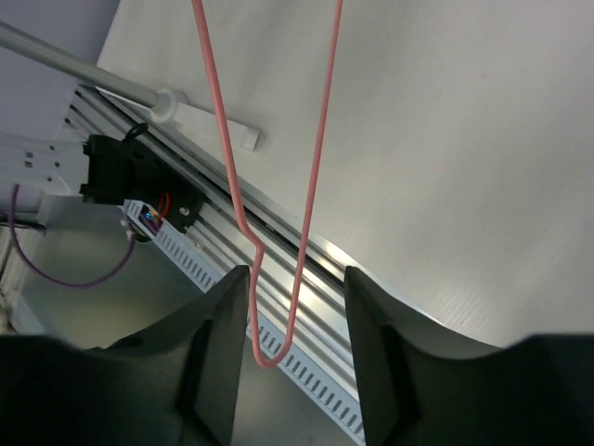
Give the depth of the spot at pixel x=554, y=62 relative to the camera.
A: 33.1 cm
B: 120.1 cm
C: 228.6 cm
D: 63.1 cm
A
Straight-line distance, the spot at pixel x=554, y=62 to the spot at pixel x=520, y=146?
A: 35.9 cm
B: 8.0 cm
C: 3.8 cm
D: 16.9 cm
B
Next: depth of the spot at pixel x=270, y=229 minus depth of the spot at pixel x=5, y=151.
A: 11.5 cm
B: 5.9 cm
A
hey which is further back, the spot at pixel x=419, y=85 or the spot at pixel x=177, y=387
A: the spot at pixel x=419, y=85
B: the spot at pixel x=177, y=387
A
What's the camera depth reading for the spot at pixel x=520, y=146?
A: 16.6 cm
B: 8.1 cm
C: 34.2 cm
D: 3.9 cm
C
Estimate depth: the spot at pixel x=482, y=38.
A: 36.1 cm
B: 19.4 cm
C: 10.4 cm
A
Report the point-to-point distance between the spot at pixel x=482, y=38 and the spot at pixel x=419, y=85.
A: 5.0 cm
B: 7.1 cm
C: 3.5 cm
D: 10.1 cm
B
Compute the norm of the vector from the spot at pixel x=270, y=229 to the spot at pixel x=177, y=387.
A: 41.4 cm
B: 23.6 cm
A
